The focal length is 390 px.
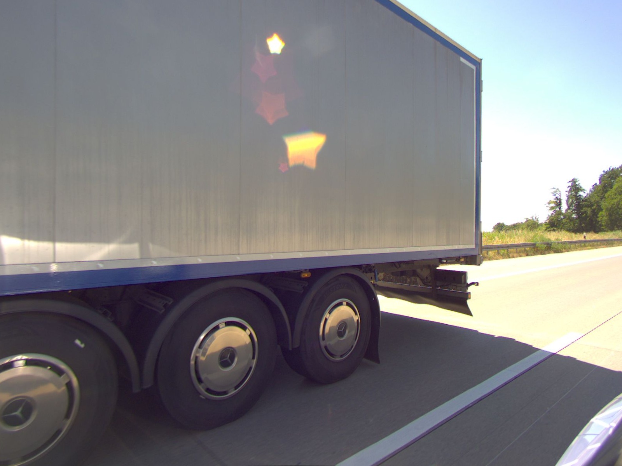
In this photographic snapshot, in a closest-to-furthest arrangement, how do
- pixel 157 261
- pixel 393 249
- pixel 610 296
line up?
pixel 157 261, pixel 393 249, pixel 610 296

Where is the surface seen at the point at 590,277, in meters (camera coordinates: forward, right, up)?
(12.08, 8.44, -1.30)

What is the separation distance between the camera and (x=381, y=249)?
406 cm

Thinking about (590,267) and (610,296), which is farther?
(590,267)

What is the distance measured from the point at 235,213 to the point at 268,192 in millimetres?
323

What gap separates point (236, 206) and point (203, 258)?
2.06 feet

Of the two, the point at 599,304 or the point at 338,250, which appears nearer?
the point at 338,250

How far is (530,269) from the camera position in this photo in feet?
47.5

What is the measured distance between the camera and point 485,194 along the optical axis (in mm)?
5602

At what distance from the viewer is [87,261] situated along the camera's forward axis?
2071 millimetres

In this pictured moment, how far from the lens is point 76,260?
6.74ft

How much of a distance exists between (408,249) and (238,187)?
2.36 metres

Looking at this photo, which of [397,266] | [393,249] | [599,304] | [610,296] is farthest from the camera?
[610,296]

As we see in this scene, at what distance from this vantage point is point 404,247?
4.37 meters

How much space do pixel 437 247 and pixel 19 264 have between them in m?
4.29

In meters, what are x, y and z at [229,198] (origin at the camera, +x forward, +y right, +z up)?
(3.05, -0.65, 0.27)

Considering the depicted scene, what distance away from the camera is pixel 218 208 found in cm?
303

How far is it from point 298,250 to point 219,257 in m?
0.75

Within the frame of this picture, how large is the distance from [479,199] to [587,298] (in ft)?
15.5

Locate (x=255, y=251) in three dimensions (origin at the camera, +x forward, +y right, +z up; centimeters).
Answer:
(288, -42, -13)

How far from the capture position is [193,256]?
8.31 feet

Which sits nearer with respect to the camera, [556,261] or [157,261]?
[157,261]

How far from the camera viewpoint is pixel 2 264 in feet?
6.12
